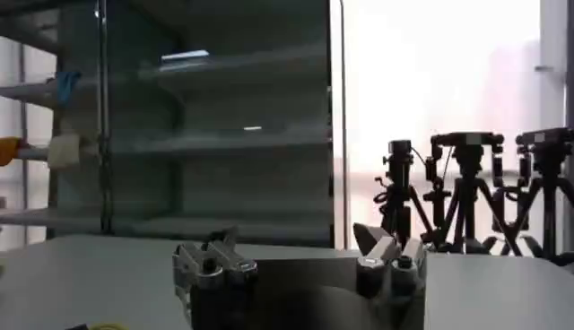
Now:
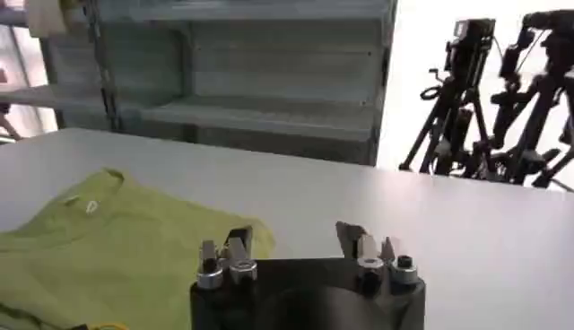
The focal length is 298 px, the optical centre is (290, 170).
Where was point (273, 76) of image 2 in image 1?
[251, 191]
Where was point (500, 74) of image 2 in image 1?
[427, 178]
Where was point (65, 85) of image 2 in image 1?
[63, 208]
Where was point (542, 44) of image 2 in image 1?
[453, 155]
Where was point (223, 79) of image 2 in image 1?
[208, 196]
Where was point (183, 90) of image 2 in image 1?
[173, 207]
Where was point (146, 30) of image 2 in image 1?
[146, 159]
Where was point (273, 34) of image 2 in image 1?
[251, 158]
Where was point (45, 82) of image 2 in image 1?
[45, 206]
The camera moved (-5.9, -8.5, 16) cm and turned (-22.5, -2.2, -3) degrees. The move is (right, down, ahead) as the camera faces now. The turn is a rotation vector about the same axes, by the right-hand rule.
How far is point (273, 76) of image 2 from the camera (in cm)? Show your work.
In image 1: (251, 191)
Lens distortion: small
Without the rotation = (251, 191) rotated by (22.5, 2.2, 3) degrees = (263, 69)
Parallax in x = 263 - 273 = -10 px
Pixels from centre = 263 - 290 = -27 px
Depth = (focal length · move right - pixels from centre · move ahead) / parallax = (298 · (-5.9) - (-27) · 16) / (-10) = (-1758.2 - (-432)) / (-10) = -1326.2 / (-10) = 132.6 cm
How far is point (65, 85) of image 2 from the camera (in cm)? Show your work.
In image 1: (63, 208)
Lens distortion: small
Without the rotation = (63, 208) rotated by (22.5, 2.2, 3) degrees = (74, 77)
Parallax in x = 74 - 65 = 9 px, too small to triangulate
Estimated depth ≈ 164.8 cm
